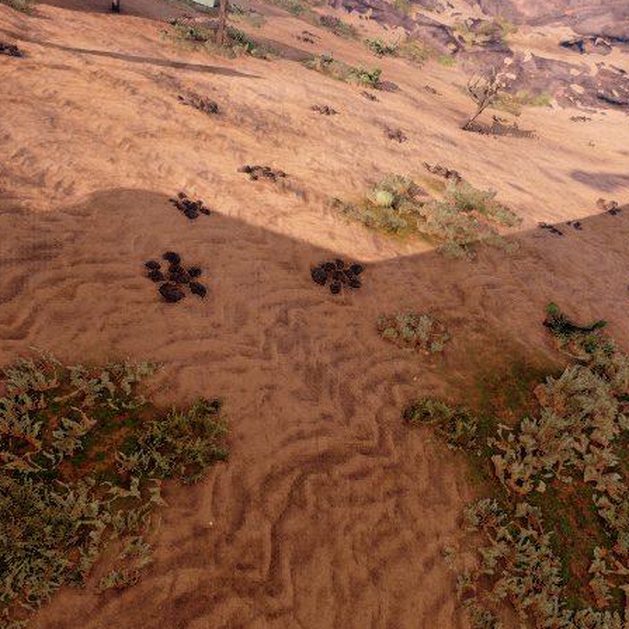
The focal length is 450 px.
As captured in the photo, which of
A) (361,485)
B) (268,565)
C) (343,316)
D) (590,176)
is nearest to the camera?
(268,565)

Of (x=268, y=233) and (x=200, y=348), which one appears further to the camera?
(x=268, y=233)

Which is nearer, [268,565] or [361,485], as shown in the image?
[268,565]

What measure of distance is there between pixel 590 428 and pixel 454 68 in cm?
2144

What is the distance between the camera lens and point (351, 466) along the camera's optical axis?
3609 millimetres

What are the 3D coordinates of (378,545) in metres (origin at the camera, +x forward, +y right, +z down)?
(3.19, 0.47, 1.66)

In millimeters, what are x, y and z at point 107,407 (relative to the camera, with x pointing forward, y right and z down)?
(3501, -1521, 697)

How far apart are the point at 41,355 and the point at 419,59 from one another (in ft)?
75.0

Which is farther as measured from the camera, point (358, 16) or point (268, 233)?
point (358, 16)

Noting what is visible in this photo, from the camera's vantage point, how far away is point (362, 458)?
3683 mm

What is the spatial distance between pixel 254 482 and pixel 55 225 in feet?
11.8

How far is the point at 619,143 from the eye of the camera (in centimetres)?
1514

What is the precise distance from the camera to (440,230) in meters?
7.31

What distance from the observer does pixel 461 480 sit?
375cm

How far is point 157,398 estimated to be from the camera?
145 inches

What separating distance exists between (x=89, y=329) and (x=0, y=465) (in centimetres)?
132

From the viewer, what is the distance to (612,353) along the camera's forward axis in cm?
587

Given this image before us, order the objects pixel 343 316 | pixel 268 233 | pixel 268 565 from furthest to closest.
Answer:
pixel 268 233
pixel 343 316
pixel 268 565

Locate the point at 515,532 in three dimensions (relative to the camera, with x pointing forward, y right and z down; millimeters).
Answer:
(3471, 1631, 1760)

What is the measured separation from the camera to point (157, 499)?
3049mm

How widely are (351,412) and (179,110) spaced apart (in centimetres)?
700

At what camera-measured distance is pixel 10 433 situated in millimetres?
3211

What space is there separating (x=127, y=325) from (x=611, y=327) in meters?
6.57
